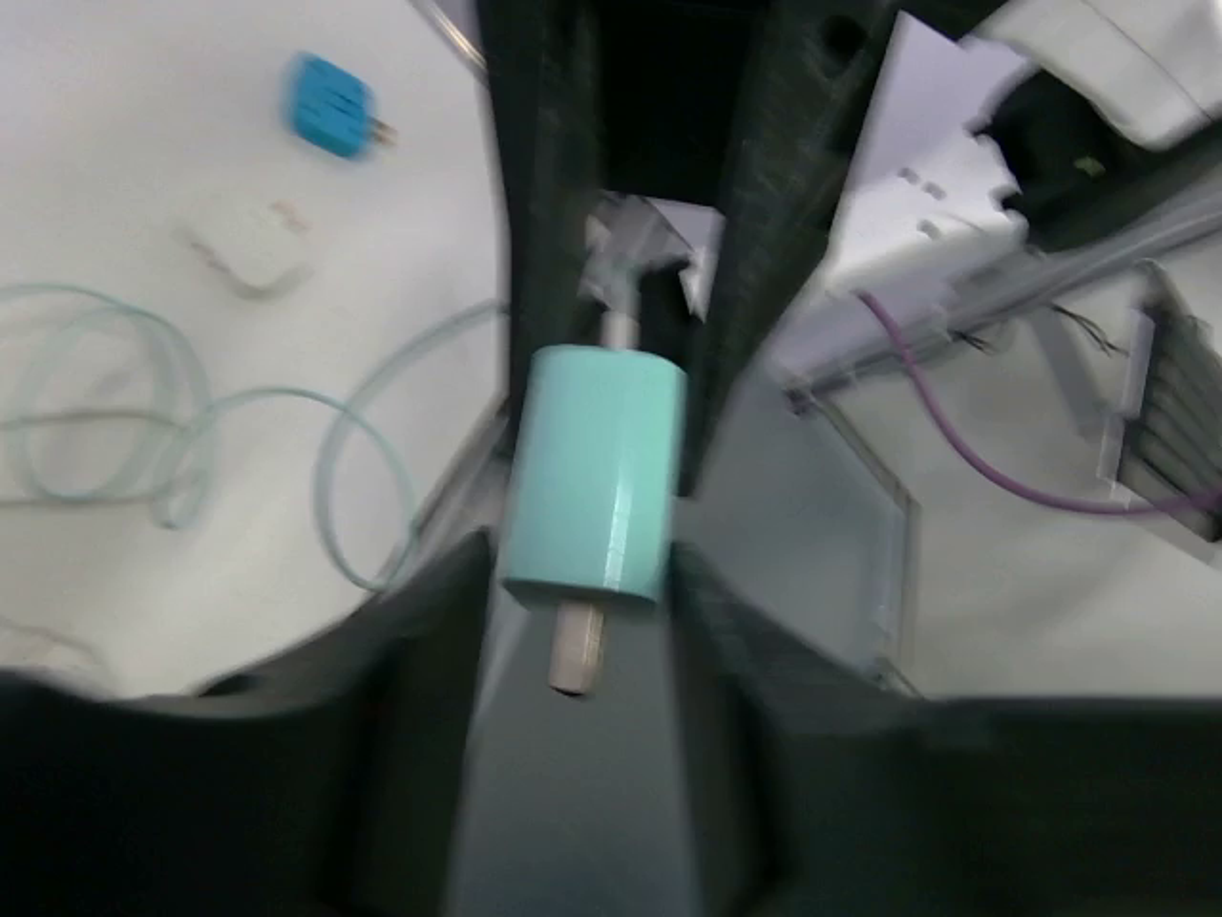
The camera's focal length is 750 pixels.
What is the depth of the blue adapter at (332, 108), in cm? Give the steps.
Real size ≈ 7.8 cm
Edge pixels: (287, 86), (389, 137)
Size in pixels = sqrt((389 - 287)^2 + (137 - 86)^2) = 114 px
Depth = focal length * real size / size in pixels = 750 * 7.8 / 114 = 51.3 cm
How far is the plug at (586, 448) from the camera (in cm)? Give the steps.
Real size ≈ 2.8 cm
Edge pixels: (520, 440), (678, 459)
Size in pixels = sqrt((678 - 520)^2 + (459 - 440)^2) = 159 px
Depth = focal length * real size / size in pixels = 750 * 2.8 / 159 = 13.2 cm
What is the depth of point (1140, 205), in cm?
38.0
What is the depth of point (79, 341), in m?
0.37
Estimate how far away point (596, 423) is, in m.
0.13
